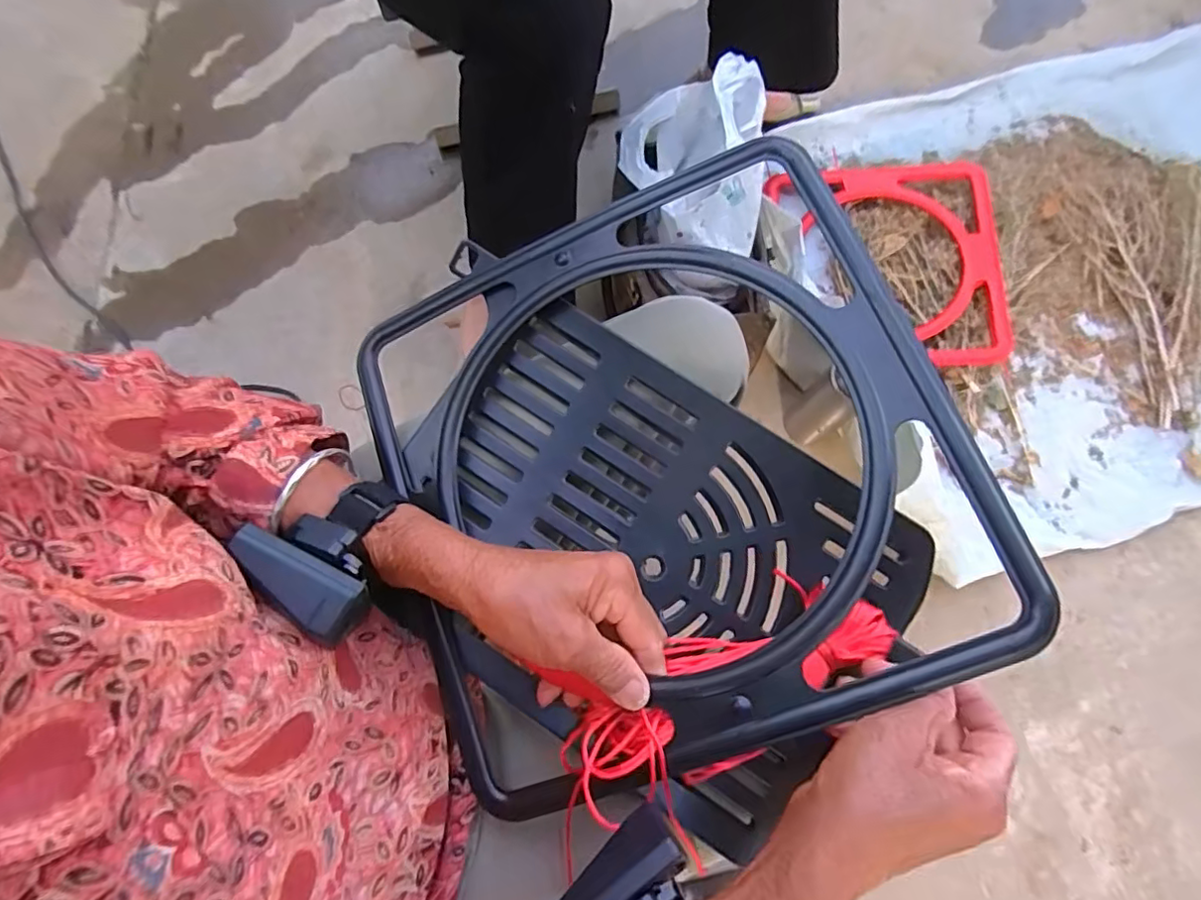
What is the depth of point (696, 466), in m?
0.33
